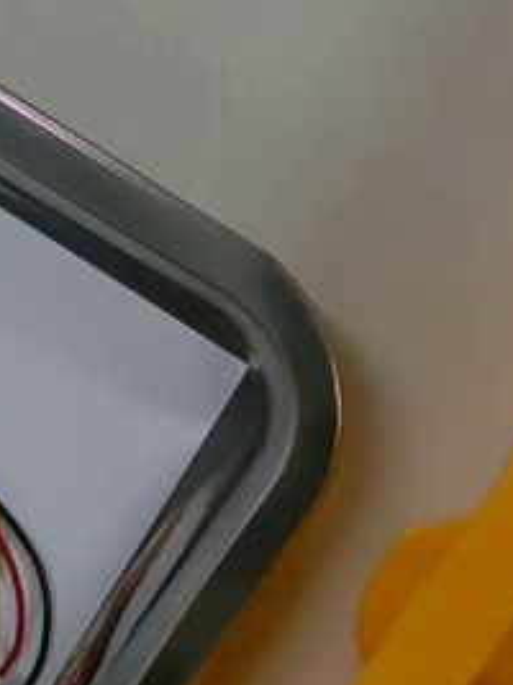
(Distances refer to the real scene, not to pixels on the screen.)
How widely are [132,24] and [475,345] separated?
0.105m

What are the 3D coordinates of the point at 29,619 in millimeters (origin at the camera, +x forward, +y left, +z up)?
(242, 56, -68)

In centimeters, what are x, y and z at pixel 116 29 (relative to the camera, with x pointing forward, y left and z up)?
(23.3, 3.1, 6.9)

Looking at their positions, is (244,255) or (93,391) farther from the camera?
(93,391)

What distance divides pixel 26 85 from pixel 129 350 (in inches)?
2.50

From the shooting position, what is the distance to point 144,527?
0.238 meters

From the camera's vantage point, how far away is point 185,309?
0.229 m

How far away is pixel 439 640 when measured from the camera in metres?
0.172

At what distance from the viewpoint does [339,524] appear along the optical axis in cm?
23.9

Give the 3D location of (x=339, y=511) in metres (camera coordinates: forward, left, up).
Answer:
(0.239, -0.020, -0.040)

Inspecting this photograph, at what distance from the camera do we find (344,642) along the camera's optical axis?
0.241 m

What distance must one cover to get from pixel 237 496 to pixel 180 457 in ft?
0.076

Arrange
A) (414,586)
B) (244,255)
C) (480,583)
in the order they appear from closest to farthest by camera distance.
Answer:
(480,583)
(244,255)
(414,586)

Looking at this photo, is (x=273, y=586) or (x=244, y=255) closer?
(x=244, y=255)

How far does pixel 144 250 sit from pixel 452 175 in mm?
73

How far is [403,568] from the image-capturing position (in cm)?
23.2

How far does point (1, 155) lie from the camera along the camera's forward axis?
0.204 meters

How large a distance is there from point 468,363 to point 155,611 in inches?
3.59

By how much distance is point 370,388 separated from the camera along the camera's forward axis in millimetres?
237

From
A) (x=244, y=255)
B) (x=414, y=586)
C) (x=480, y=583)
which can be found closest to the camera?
(x=480, y=583)

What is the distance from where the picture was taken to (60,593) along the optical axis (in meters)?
0.241

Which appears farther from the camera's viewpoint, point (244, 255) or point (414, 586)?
point (414, 586)
